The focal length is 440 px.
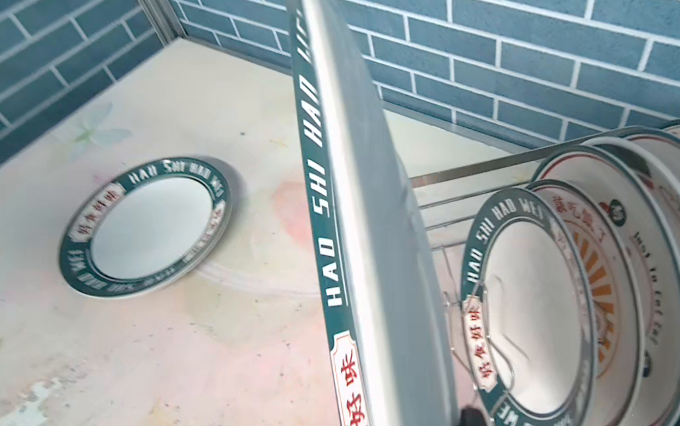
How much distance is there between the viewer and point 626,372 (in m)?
0.252

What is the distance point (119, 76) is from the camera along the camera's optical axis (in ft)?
2.829

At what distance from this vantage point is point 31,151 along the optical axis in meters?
0.736

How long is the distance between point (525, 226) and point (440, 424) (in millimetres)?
281

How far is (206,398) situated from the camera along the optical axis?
0.463m

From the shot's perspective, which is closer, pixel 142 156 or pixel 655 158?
pixel 655 158

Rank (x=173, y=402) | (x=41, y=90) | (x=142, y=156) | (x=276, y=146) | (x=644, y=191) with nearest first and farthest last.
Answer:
(x=644, y=191)
(x=173, y=402)
(x=276, y=146)
(x=142, y=156)
(x=41, y=90)

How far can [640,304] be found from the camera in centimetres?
24.1

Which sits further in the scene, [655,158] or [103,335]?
[103,335]

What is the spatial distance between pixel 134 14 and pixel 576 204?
31.92 inches

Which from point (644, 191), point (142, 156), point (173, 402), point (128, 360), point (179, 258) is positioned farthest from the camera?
point (142, 156)

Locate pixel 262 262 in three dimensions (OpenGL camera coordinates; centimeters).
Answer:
(-7.8, -5.0, -53.4)

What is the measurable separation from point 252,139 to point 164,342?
0.874 feet

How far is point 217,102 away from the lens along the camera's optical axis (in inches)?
28.35

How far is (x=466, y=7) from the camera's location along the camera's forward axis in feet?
1.554

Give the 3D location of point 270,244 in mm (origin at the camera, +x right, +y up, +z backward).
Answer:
(-71, -32, -546)

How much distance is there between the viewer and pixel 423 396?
0.073 m

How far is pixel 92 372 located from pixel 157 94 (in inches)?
15.93

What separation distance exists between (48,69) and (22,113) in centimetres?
7.2

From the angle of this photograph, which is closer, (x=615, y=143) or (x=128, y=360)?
(x=615, y=143)

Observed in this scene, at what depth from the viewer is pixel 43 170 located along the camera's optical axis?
704 millimetres

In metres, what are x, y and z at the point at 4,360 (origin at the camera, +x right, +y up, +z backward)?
(-0.321, -0.133, -0.540)

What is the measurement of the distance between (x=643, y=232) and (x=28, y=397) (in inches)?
22.06
